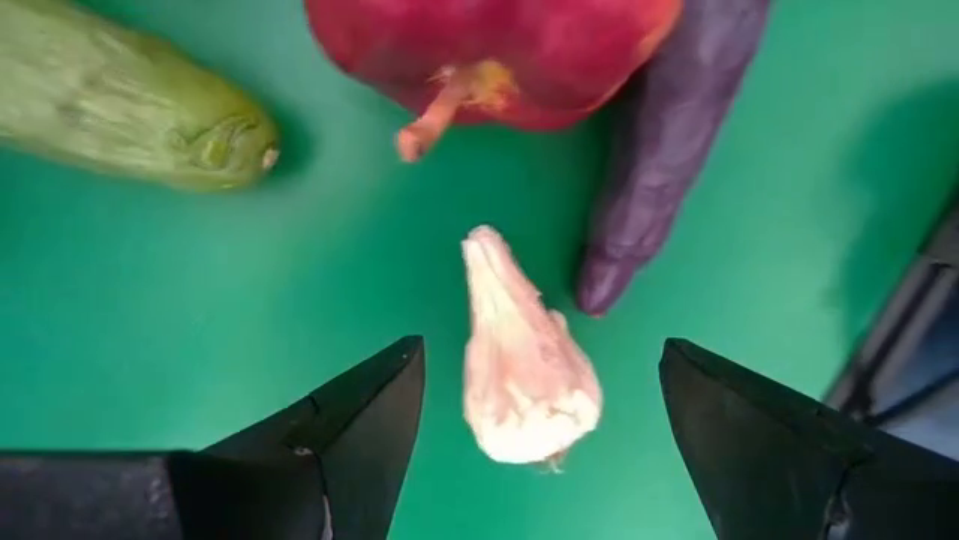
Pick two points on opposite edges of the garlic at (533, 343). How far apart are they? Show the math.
True size ≈ 3.0 cm
Edges: (467, 345), (576, 343)
Apparent size = √((576 − 467)² + (345 − 343)²) = 109 px
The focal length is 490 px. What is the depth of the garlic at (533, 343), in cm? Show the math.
Depth = focal length × true size / apparent size = 490 × 3.0 / 109 = 13.5 cm
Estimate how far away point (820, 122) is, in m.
0.15
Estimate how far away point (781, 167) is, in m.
0.16
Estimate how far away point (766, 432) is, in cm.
6.7
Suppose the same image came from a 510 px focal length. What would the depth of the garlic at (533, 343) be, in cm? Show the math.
Depth = focal length × true size / apparent size = 510 × 3.0 / 109 = 14.0 cm
